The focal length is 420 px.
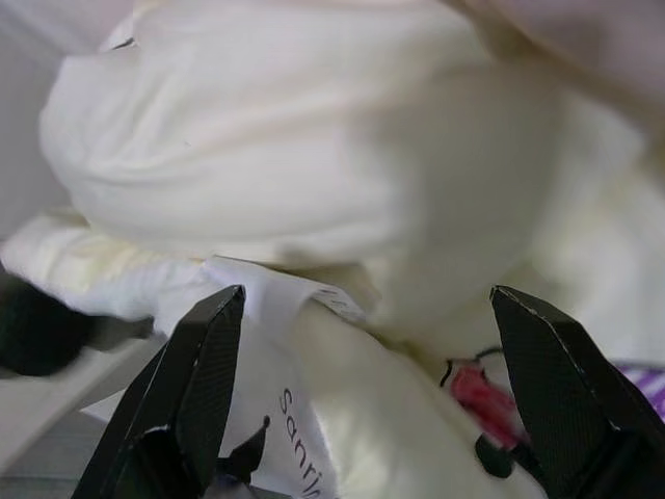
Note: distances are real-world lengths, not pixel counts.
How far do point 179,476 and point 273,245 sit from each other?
9.0 centimetres

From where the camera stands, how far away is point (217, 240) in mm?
162

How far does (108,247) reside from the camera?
21.2 centimetres

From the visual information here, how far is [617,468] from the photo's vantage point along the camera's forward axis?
6.9 cm

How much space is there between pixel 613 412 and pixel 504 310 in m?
0.041

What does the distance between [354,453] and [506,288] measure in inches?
3.06

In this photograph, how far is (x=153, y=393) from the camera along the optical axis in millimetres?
72

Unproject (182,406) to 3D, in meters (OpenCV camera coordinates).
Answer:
(-0.025, 0.027, 0.070)

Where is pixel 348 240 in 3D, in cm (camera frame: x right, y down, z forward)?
(0.6, -0.1, 14.9)

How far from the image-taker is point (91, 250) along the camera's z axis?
0.217 meters

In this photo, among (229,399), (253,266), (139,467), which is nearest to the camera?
(139,467)

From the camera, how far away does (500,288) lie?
112 mm

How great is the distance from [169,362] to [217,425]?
0.75 inches

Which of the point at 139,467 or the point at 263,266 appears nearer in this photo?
the point at 139,467

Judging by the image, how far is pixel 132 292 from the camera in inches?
7.64

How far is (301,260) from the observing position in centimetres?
15.3

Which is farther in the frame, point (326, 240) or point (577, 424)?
point (326, 240)

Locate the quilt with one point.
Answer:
(312, 177)
